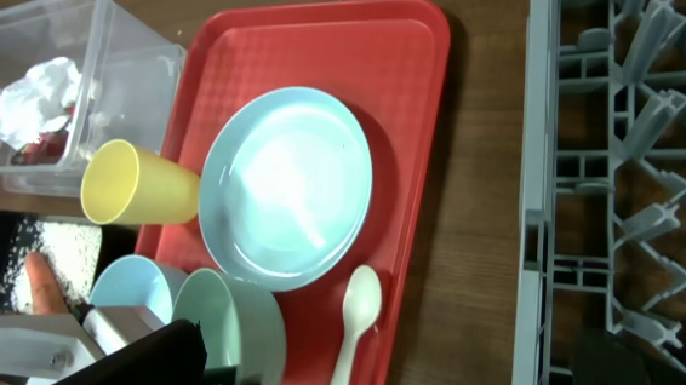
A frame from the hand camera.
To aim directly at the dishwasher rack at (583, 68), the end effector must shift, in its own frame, up.
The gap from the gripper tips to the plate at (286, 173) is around 29 centimetres.
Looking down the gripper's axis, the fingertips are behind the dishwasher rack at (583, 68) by 21 centimetres.
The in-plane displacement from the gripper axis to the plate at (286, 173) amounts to 9 centimetres left and 6 centimetres down.
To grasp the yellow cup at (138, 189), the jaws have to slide left.
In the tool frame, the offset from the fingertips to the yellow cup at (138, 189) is 21 centimetres left, 6 centimetres down and 23 centimetres forward.
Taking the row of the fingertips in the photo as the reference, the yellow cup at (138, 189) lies above it.
